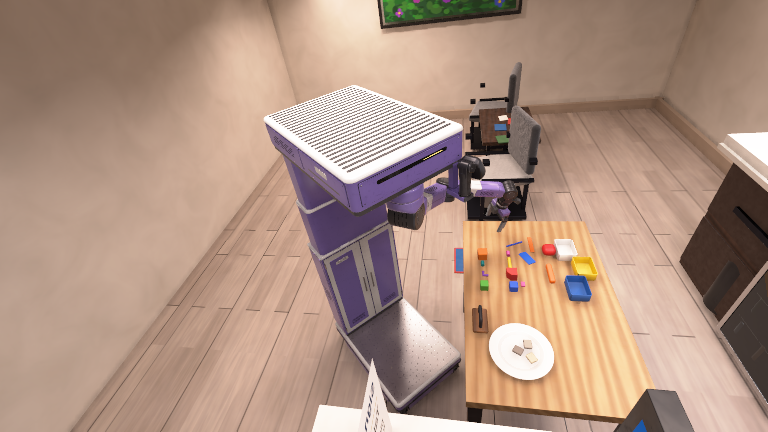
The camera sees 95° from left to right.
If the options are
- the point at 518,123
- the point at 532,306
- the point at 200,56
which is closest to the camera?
the point at 532,306

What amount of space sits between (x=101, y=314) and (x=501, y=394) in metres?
2.758

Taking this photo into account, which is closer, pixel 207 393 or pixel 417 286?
pixel 207 393

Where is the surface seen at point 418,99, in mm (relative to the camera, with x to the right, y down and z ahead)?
(517, -1746, 5276)

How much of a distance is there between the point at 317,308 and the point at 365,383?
76.6 centimetres

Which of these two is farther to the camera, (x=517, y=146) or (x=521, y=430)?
(x=517, y=146)

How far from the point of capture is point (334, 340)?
102.96 inches

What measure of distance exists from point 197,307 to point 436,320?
204.5cm

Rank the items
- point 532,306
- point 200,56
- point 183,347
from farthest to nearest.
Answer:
point 200,56
point 183,347
point 532,306

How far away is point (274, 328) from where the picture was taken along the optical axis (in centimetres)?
276.8

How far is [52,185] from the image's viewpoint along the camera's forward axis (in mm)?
2236

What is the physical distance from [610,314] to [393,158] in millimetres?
1260

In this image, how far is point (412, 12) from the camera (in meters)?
4.479

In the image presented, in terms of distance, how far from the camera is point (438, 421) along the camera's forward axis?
3.934ft

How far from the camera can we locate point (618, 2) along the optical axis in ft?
13.644

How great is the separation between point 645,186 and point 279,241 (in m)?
3.722

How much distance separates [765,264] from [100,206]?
13.696 ft

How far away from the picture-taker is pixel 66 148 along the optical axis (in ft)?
7.597

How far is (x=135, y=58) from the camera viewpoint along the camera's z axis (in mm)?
2812

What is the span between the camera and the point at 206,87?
11.835ft

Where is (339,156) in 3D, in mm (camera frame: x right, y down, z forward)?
(-149, -199, 1179)

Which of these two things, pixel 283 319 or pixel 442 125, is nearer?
pixel 442 125

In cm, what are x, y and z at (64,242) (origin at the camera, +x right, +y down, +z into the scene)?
(-209.1, 17.3, 230.4)
